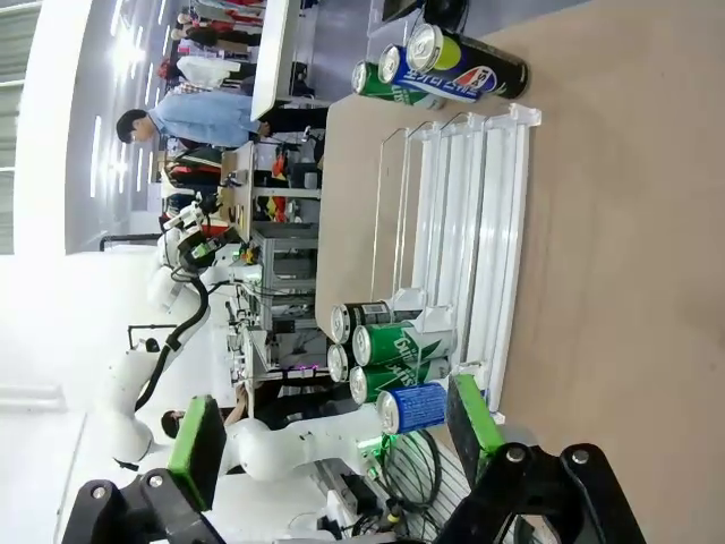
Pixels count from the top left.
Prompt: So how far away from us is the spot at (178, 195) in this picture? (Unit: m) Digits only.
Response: 3.501

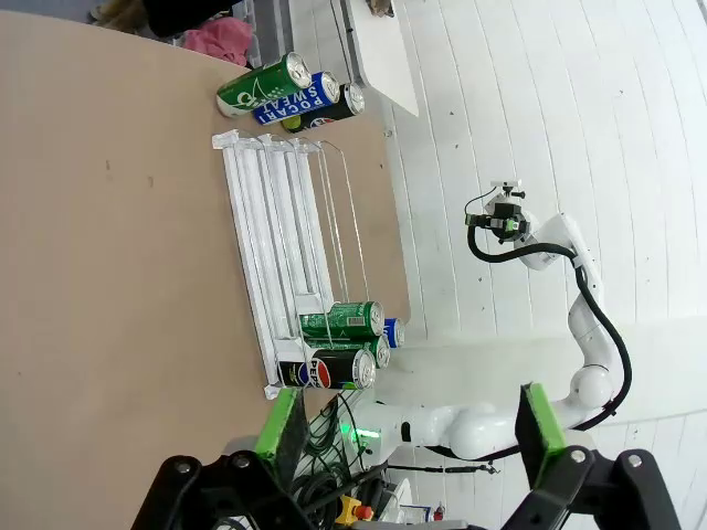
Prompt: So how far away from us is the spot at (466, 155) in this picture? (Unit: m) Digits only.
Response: 1.818

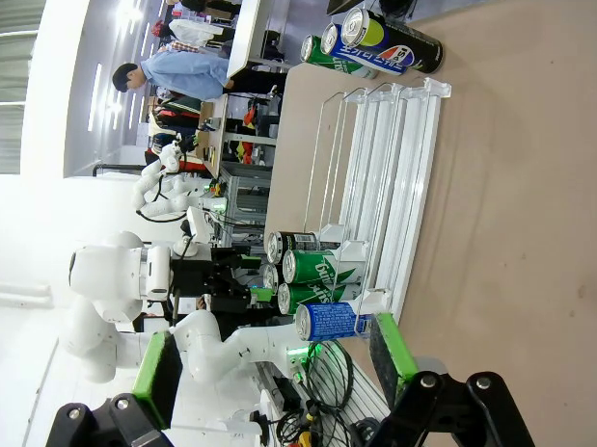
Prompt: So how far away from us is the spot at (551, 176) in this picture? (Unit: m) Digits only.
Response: 0.283

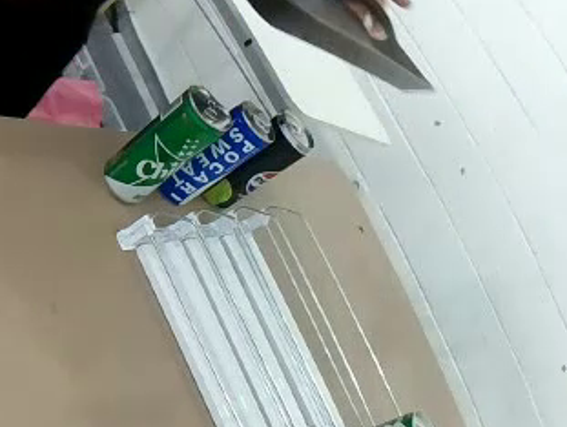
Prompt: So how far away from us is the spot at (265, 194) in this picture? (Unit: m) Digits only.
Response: 0.898

